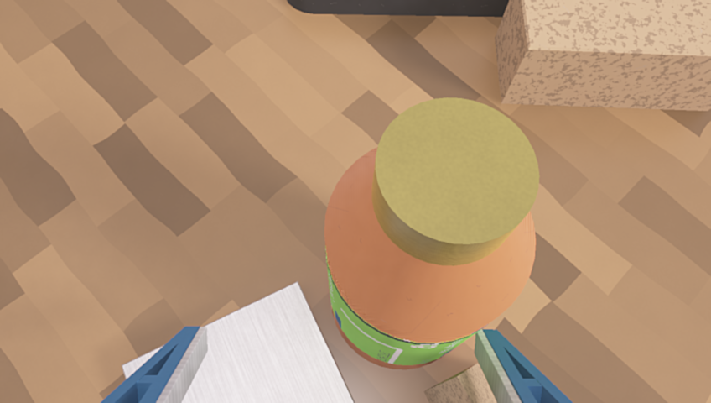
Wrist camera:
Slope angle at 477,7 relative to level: 90 deg
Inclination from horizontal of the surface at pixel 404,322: 60 deg
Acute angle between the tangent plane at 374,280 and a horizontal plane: 59 deg
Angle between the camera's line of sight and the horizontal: 66 deg
